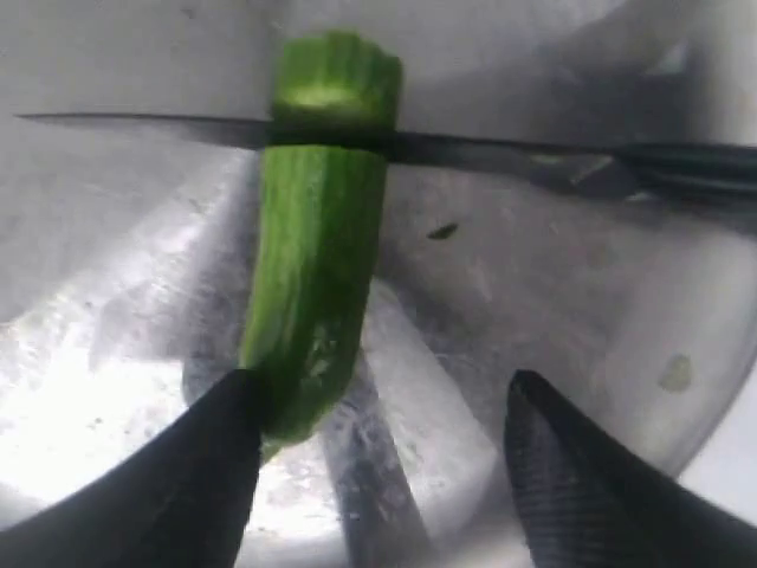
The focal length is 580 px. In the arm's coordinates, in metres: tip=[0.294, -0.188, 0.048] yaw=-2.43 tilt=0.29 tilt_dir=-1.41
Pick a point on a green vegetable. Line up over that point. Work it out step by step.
Green vegetable: at (337, 82)
Where the gripper would land: (368, 377)
Error right in the image ≈ -0.009 m
Error up in the image ≈ 0.066 m
Image right, in the arm's axes = (cos(yaw), sin(yaw)) = (cos(-2.43), sin(-2.43)) = (-0.757, -0.653)
Image up, in the arm's axes = (-sin(yaw), cos(yaw)) = (0.653, -0.757)
Move = error right × image right + error up × image up = -0.009 × (-0.757, -0.653) + 0.066 × (0.653, -0.757) = (0.050, -0.044) m
Goal = tip + move = (0.294, -0.188) + (0.050, -0.044) = (0.344, -0.232) m
Distance to move = √(0.050² + (-0.044)²) = 0.067 m
Lined up already (within 0.02 m)? 0.067 ≥ 0.02, so no
